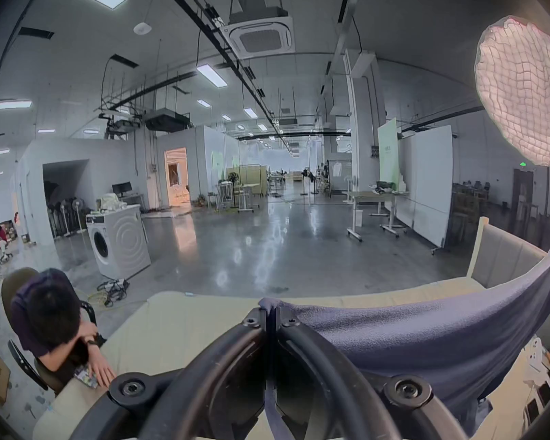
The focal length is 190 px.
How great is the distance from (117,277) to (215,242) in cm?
171.1

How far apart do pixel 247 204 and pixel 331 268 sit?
3.96 metres

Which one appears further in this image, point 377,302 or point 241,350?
point 377,302

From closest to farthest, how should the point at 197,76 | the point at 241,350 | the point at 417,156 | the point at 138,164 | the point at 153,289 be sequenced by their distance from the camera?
1. the point at 241,350
2. the point at 153,289
3. the point at 417,156
4. the point at 197,76
5. the point at 138,164

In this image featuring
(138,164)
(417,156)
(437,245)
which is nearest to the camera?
(437,245)

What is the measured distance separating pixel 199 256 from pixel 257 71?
20.357 feet

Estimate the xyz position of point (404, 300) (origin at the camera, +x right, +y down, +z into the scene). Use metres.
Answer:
(0.657, 0.402, 0.785)

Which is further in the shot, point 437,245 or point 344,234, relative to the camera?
point 344,234

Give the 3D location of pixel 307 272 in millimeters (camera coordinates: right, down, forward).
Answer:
(370, 587, 2105)

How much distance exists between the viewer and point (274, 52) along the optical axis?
2587mm

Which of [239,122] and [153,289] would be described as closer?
[153,289]

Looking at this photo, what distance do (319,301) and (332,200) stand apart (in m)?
5.64

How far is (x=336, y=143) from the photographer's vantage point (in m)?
6.48

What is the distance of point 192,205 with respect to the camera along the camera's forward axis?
6.74 metres

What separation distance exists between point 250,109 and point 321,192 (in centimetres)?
400.0

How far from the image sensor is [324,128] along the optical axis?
6.59 metres

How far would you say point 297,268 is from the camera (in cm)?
222.2

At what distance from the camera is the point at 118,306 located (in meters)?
1.34

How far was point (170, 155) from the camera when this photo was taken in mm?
6438

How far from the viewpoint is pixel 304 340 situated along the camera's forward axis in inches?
2.80

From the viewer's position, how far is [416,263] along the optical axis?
78.44 inches

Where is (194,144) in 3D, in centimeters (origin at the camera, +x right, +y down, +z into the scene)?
(-287.8, -274.0, 626.9)

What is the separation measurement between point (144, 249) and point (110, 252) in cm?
51.4
